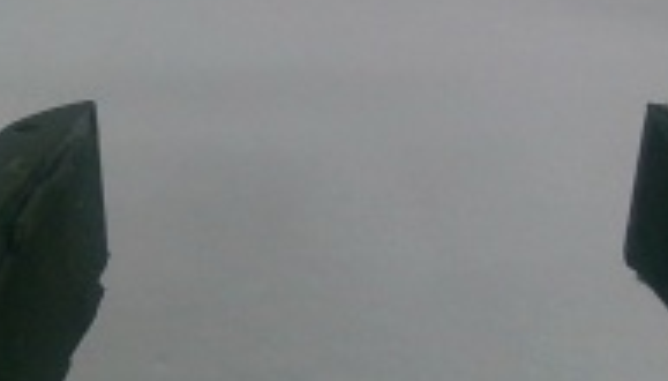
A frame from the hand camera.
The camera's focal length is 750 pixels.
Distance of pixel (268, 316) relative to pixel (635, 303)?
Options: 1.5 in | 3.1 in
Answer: 3.1 in
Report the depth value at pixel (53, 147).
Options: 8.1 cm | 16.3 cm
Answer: 8.1 cm
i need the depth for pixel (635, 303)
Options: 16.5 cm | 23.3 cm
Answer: 16.5 cm
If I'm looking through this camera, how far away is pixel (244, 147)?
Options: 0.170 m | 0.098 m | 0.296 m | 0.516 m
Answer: 0.170 m
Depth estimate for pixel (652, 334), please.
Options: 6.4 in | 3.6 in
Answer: 6.4 in
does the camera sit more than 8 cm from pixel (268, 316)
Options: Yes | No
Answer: Yes
